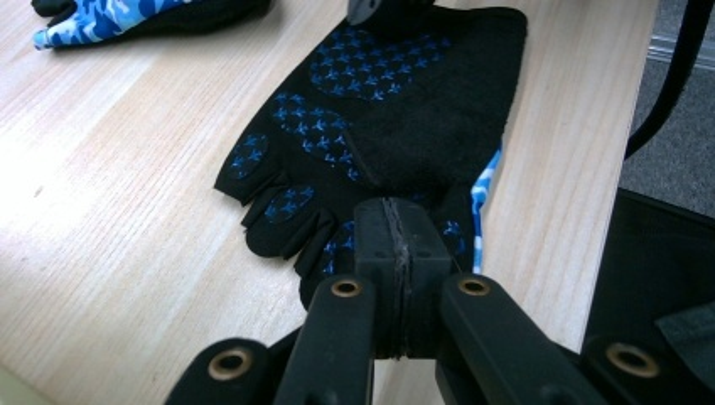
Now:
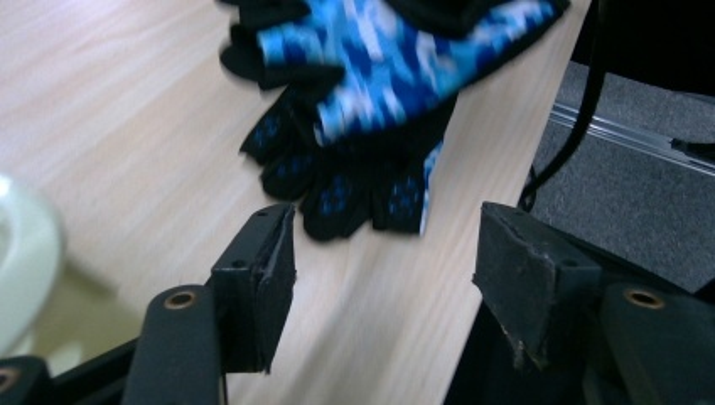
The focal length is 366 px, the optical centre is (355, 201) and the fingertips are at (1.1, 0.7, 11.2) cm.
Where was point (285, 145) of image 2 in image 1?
[273, 174]
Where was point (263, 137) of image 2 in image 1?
[245, 163]
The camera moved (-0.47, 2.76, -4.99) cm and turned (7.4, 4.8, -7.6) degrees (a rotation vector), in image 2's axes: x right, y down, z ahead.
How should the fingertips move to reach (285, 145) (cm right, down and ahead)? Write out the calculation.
In image 1: (273, 174)
Lens distortion: small
Without the rotation = (273, 174) rotated by (-7.4, -4.8, 7.6) degrees = (242, 208)
Parallax in y = 208 - 145 = 63 px
Pixels from centre = 208 - 201 = 7 px
Depth = (focal length * move down - pixels from centre * move ahead) / parallax = (366 * 2.76 - 7 * (-4.99)) / 63 = (1010.16 - (-34.93)) / 63 = 1045.09 / 63 = 16.6 cm
Right of the camera = (x - centre x) * depth / focal length = (285 - 355) * 16.6 / 366 = -3.2 cm
Down from the camera = (y - centre y) * depth / focal length = (145 - 201) * 16.6 / 366 = -2.5 cm
From the fingertips = (right, down, depth) - fingertips = (-3.2, -2.5, 16.6) - (1.1, 0.7, 11.2) = (-4.3, -3.2, 5.4) cm
Between the fingers? no
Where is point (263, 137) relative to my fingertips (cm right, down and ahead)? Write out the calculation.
In image 1: (245, 163)
Lens distortion: small
Without the rotation = (245, 163) rotated by (-7.4, -4.8, 7.6) degrees = (215, 193)
Parallax in y = 193 - 137 = 56 px
Pixels from centre = 193 - 201 = -8 px
Depth = (focal length * move down - pixels from centre * move ahead) / parallax = (366 * 2.76 - (-8) * (-4.99)) / 56 = (1010.16 - 39.92) / 56 = 970.24 / 56 = 17.3 cm
Right of the camera = (x - centre x) * depth / focal length = (263 - 355) * 17.3 / 366 = -4.3 cm
Down from the camera = (y - centre y) * depth / focal length = (137 - 201) * 17.3 / 366 = -3.0 cm
From the fingertips = (right, down, depth) - fingertips = (-4.3, -3.0, 17.3) - (1.1, 0.7, 11.2) = (-5.4, -3.7, 6.1) cm
Between the fingers? no
